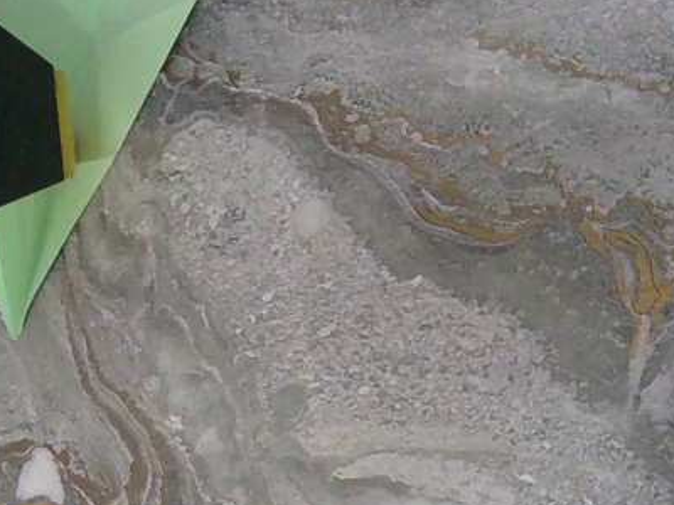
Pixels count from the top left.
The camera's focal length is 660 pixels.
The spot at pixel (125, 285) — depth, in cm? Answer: 22.4
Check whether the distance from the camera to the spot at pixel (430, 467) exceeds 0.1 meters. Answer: Yes
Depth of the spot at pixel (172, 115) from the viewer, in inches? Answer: 9.2
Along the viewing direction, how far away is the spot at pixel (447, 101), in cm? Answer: 18.7
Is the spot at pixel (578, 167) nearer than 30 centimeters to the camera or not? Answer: Yes
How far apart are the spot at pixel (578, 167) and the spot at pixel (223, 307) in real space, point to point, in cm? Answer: 11.1
